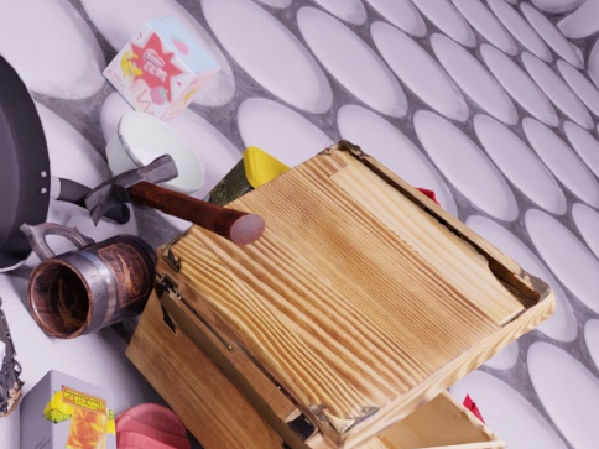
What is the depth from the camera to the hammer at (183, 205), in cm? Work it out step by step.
Opposite edges: (81, 199), (264, 229)
Actual span across the view ≈ 16.9 cm
Apparent span = sqrt((264 - 81)^2 + (229 - 199)^2) = 185 px
Focal length ≈ 1140 px
Distance = focal length * actual span / apparent span = 1140 * 16.9 / 185 = 104.1 cm
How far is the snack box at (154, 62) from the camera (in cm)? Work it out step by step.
Opposite edges: (195, 32), (128, 103)
Actual span across the view ≈ 12.1 cm
Apparent span = sqrt((195 - 128)^2 + (103 - 32)^2) = 98 px
Distance = focal length * actual span / apparent span = 1140 * 12.1 / 98 = 140.8 cm
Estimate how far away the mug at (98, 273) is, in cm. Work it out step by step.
Opposite edges: (28, 280), (154, 280)
Actual span across the view ≈ 11.6 cm
Apparent span = 154 - 28 = 126 px
Distance = focal length * actual span / apparent span = 1140 * 11.6 / 126 = 105.0 cm
